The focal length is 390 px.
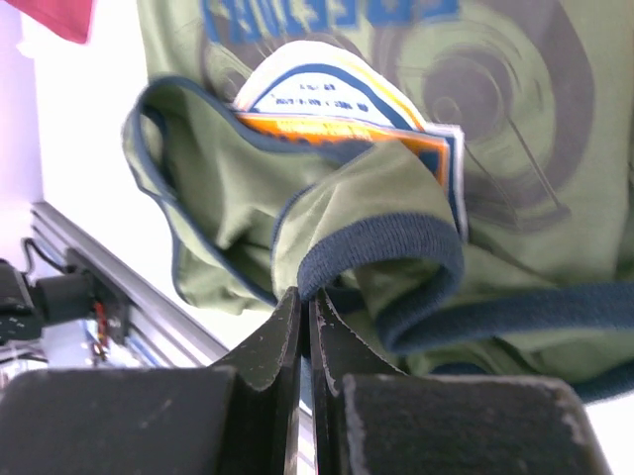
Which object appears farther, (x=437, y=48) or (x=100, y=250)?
(x=100, y=250)

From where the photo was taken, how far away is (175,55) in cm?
27.6

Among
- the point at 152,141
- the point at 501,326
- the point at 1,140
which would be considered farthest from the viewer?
the point at 1,140

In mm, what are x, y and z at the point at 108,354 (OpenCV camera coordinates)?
(-283, 155, 522)

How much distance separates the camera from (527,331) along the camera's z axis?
152mm

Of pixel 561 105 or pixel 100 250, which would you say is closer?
pixel 561 105

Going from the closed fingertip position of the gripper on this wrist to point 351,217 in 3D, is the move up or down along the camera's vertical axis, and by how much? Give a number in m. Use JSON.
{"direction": "up", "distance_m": 0.028}

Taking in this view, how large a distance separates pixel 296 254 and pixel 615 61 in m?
0.12

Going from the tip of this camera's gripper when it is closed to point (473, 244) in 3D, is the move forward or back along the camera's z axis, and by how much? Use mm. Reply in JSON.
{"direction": "forward", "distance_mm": 25}

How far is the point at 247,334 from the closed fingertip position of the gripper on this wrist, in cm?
18.1

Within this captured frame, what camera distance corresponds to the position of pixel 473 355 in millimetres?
178

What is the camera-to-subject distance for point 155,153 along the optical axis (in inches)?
11.16

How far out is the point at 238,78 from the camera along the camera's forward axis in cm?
24.8

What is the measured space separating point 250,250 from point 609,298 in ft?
0.65

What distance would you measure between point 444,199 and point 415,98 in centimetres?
4.4

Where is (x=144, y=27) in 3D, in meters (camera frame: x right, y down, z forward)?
(-0.131, -0.162, 0.291)

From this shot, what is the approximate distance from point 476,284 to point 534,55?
93mm

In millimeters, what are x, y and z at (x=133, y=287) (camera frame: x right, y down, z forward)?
(-213, 54, 446)

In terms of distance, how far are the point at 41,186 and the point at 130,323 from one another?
388 millimetres

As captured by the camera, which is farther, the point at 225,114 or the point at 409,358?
the point at 225,114

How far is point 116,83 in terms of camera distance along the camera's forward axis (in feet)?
1.35

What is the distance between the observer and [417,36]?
14.5 cm

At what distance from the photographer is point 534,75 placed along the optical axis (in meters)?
0.13

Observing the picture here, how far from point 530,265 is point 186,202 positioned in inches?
8.37

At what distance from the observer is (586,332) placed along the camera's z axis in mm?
152

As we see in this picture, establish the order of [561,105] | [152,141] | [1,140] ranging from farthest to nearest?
[1,140]
[152,141]
[561,105]

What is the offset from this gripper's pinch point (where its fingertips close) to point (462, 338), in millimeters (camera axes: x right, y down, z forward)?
(66, 22, 17)
